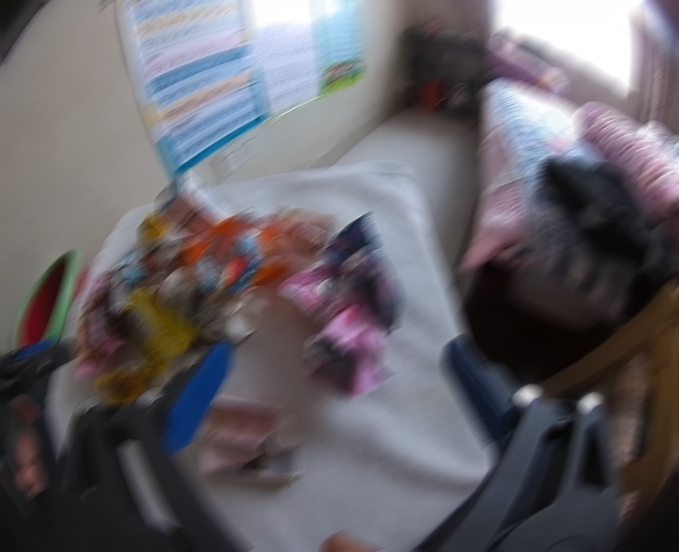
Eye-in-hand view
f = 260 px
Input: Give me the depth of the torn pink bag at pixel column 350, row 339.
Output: 143 mm
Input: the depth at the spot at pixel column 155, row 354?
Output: 186 mm
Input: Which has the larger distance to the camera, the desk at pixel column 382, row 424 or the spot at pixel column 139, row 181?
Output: The spot at pixel column 139, row 181
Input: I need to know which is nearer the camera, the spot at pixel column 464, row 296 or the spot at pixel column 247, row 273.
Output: The spot at pixel column 247, row 273
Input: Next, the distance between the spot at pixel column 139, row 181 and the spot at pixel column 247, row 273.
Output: 572 mm
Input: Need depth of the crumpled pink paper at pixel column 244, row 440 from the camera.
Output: 137 mm
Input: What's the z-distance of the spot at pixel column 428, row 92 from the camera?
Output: 1677 mm
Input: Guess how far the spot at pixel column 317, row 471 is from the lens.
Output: 151 mm
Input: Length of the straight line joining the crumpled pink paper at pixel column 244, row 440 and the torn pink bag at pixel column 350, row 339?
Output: 101 mm
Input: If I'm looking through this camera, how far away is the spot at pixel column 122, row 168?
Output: 422 mm
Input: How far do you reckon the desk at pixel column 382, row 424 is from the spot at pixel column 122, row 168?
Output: 687 mm
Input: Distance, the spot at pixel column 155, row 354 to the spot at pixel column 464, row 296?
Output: 417 mm
